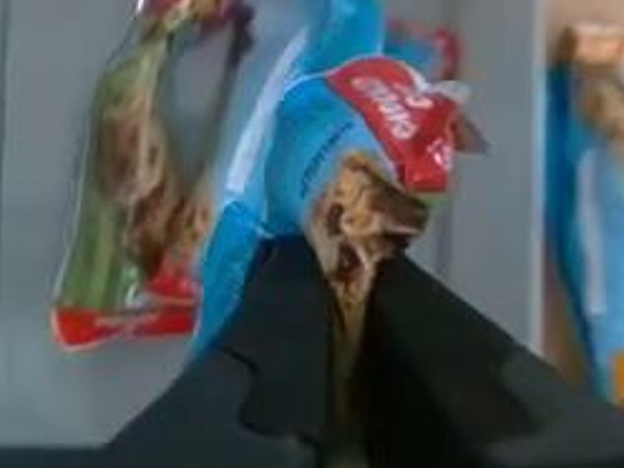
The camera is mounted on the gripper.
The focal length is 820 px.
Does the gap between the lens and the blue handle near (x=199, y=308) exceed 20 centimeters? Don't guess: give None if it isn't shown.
None
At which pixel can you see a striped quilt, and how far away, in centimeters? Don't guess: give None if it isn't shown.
None
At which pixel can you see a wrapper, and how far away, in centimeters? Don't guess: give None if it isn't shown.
(x=351, y=215), 9.4 centimeters
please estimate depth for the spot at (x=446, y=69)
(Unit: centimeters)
22.4 centimeters
